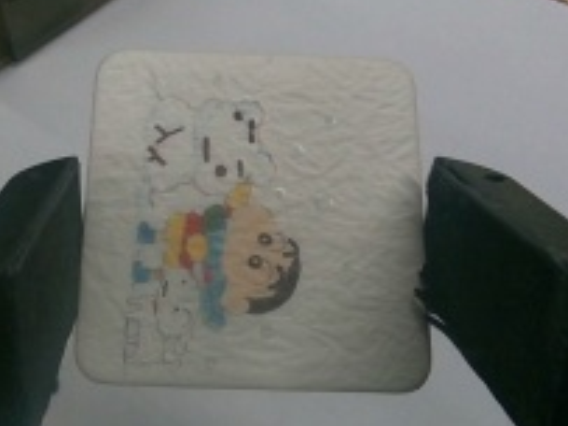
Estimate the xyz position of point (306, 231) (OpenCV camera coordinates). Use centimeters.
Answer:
(0.3, 0.3, 9.6)

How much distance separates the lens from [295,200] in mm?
97

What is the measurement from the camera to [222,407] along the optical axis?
0.662 ft

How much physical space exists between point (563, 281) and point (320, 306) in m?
0.034

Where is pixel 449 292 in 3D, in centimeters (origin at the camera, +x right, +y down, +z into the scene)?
(2.3, 1.1, 9.3)

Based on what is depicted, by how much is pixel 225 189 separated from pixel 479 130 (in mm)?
212

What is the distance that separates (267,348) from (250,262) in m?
0.013

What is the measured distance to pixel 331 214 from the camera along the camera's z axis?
0.320 feet

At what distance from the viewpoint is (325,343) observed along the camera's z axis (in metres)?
0.092

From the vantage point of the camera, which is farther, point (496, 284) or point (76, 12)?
point (76, 12)

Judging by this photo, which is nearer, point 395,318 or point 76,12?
point 395,318

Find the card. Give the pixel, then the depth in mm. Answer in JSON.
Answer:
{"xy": [253, 225], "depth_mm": 95}

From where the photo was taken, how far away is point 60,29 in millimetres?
295

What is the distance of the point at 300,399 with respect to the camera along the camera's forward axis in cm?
20.6

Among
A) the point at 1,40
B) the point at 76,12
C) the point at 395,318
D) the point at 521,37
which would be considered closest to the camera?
the point at 395,318

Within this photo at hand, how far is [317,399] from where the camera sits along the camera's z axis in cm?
20.7

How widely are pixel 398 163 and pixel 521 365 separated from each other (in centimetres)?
3.6

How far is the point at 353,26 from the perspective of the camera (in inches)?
12.48
